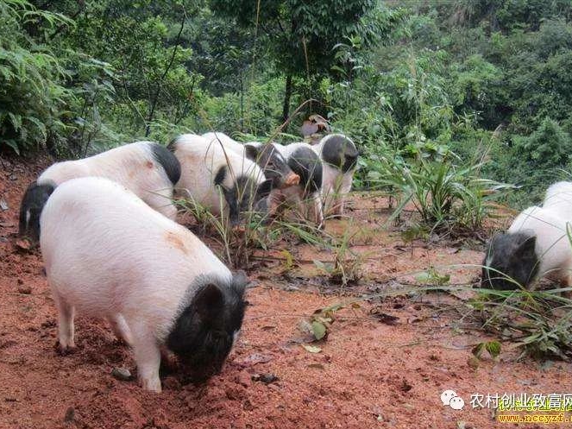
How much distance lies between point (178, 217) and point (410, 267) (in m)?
2.62

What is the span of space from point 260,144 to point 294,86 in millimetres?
9433

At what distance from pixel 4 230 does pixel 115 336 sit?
2689 mm

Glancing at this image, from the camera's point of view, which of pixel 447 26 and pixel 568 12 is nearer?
pixel 568 12

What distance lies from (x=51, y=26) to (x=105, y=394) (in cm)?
790

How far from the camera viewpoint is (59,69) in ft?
22.6

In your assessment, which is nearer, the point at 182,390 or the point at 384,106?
the point at 182,390

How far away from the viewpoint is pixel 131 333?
278 centimetres

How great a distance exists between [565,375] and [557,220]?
194 cm

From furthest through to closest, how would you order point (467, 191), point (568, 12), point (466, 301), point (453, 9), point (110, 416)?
point (453, 9) > point (568, 12) > point (467, 191) > point (466, 301) > point (110, 416)

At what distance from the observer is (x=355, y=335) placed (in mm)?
3666

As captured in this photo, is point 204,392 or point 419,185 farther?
point 419,185

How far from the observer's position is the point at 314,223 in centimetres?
569

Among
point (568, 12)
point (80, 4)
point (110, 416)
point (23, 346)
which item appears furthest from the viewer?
point (568, 12)

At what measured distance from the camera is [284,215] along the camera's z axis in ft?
18.8

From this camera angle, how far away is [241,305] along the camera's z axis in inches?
109

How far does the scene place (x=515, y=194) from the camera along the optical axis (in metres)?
9.49

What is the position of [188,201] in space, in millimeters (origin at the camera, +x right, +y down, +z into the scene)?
(-837, -111, 5011)

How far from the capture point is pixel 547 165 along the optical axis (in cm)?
1582

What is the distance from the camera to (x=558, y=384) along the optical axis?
3.00 meters

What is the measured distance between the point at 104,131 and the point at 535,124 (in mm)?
16190

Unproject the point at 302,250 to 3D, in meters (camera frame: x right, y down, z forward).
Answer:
(0.16, 0.35, 5.64)

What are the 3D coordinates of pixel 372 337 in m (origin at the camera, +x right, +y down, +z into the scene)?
(0.54, 0.76, 3.63)
